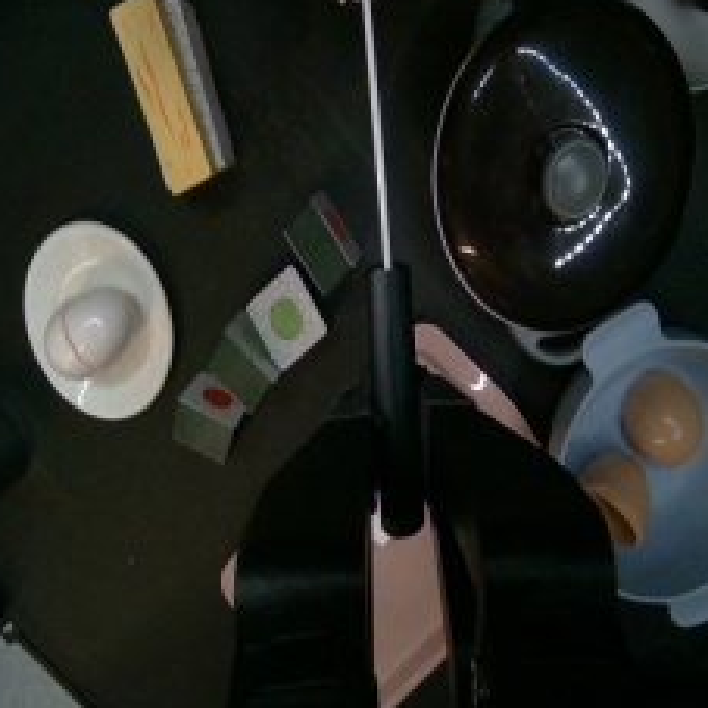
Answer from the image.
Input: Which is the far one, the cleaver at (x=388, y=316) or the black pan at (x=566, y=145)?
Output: black pan
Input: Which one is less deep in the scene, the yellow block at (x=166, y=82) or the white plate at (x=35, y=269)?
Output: yellow block
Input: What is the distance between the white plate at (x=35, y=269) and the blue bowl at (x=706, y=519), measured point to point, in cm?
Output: 43.5
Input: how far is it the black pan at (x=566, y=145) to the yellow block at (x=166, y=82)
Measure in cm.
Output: 20.1
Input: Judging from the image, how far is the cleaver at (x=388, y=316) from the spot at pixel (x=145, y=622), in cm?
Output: 35.8
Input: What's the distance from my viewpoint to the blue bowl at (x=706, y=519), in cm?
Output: 28.4
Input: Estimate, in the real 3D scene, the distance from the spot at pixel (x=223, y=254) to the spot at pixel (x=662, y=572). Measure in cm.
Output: 30.6
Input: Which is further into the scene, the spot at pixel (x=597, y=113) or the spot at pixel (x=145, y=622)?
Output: spot at pixel (x=145, y=622)
